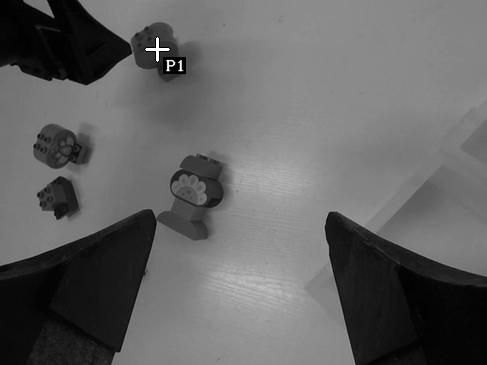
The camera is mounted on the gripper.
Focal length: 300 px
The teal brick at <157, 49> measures 6.0 cm across.
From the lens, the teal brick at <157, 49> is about 38.7 cm away.
